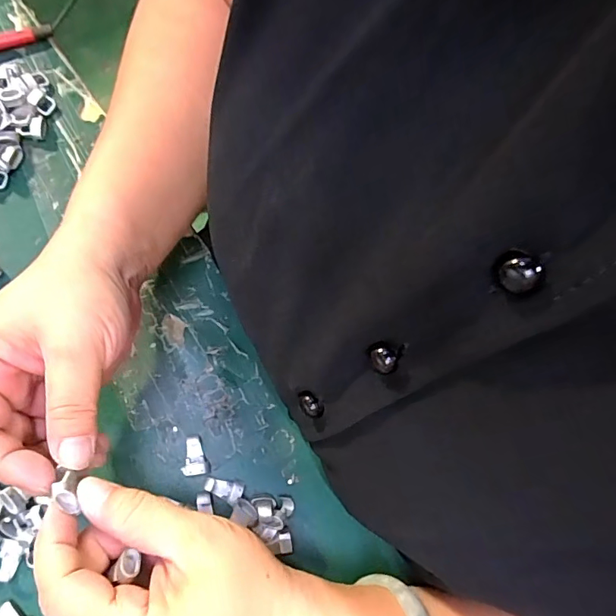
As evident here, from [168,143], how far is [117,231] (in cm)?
6.0

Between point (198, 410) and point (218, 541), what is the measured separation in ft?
0.34

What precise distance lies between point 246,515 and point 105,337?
0.12 metres

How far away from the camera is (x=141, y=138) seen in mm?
255

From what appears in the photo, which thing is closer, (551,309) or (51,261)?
(551,309)

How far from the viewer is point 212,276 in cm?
30.7

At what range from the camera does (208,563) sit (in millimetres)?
171

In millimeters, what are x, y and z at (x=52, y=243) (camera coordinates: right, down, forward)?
(-121, -30, 216)

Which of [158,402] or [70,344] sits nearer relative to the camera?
[70,344]

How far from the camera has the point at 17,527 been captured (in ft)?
0.73

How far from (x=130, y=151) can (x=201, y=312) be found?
0.10 m

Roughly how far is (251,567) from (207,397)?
0.12 m

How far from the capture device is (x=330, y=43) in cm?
16.3

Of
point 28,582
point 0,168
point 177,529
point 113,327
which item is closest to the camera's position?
point 177,529

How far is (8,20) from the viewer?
0.35m

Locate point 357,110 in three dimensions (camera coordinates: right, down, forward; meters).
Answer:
(0.012, -0.057, 0.159)

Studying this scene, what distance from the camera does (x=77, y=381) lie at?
7.36 inches

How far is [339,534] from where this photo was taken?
0.861 feet

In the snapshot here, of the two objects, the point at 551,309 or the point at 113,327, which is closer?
the point at 551,309

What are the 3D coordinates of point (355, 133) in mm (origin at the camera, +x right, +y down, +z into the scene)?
(12, -52, 161)

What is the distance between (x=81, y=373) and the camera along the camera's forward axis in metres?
0.19

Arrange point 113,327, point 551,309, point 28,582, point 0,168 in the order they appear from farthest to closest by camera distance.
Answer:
1. point 0,168
2. point 28,582
3. point 113,327
4. point 551,309

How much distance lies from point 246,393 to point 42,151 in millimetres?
213
